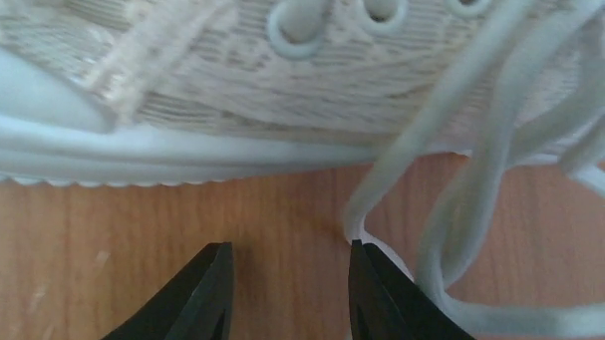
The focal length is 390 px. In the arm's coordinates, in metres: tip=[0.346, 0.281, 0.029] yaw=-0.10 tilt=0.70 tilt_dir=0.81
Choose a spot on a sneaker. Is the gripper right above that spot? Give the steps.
Sneaker: pixel (167, 35)
Spot straight below the gripper: (265, 249)
Offset right in the image: about -0.036 m
Offset up in the image: about 0.043 m
Image right, in the arm's axes = (cos(yaw), sin(yaw)) = (cos(-0.10), sin(-0.10)) = (0.995, -0.100)
Image up, in the arm's axes = (-sin(yaw), cos(yaw)) = (0.100, 0.995)
Move = offset right * image right + offset up * image up = -0.036 * (0.995, -0.100) + 0.043 * (0.100, 0.995) = (-0.032, 0.046) m
Goal = tip + move = (0.346, 0.281) + (-0.032, 0.046) = (0.314, 0.327) m
Length of the move = sqrt((-0.032)^2 + 0.046^2) = 0.056 m
Lined up (within 0.02 m)? 0.056 >= 0.02, so no
